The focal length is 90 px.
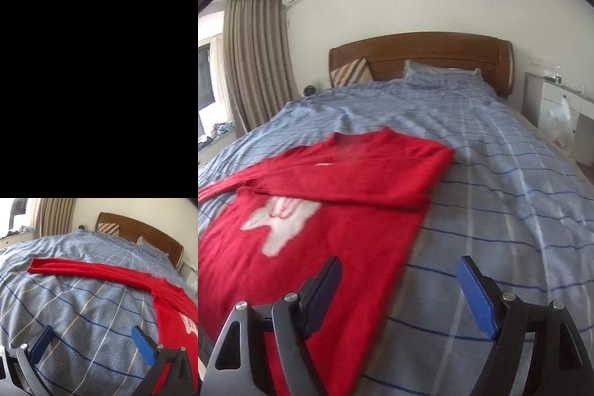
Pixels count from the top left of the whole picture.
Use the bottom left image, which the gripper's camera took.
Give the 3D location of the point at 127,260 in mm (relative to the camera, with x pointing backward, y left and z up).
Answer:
(-436, -144, 185)

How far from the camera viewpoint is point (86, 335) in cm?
11.0

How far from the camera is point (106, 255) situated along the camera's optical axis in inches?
15.37

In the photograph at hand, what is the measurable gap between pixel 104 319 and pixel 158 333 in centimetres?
10.0

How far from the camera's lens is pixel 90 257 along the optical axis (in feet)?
1.065

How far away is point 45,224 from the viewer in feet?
3.710

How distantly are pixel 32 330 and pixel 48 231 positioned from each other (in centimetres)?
199.7

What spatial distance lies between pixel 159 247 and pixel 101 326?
6.141ft

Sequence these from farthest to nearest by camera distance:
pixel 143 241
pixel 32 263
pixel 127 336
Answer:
pixel 143 241
pixel 32 263
pixel 127 336

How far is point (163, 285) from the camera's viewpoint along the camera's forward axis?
1.069 ft

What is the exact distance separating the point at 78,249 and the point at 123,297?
314 millimetres

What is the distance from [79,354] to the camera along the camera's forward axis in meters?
0.090

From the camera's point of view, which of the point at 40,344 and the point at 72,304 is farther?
the point at 72,304

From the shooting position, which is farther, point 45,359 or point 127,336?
point 127,336

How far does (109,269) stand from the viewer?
26.3cm

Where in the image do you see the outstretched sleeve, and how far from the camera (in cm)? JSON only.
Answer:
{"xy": [86, 271], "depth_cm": 20.8}

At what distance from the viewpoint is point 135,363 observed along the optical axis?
0.092 metres

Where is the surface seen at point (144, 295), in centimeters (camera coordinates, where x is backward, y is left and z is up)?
(-21.8, -11.4, 0.5)
